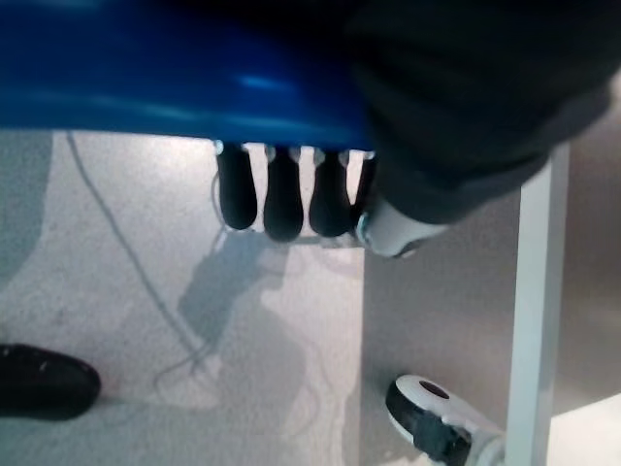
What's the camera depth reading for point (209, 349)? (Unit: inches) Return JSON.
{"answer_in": 15.5}

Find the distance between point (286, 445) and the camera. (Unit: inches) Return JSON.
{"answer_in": 17.2}

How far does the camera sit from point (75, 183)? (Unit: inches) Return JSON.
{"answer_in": 13.4}

